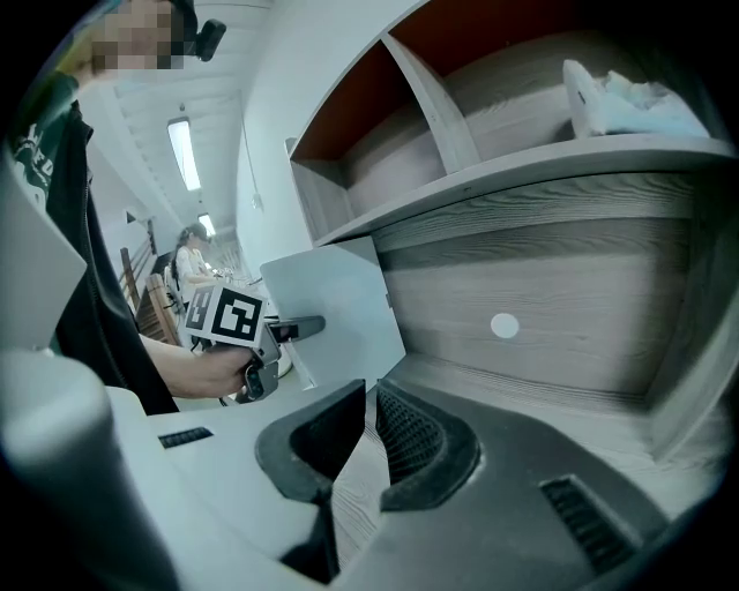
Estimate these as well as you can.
the panel near <336, 303> distance from viewpoint	327 millimetres
camera depth of point <225, 216>	2782 millimetres
point <230, 361> z distance from camera	165 millimetres
distance camera to point <320, 313>	305 millimetres
point <510, 187> vs point <382, 167> closest	Point <510, 187>
point <502, 294> observed depth	250 millimetres
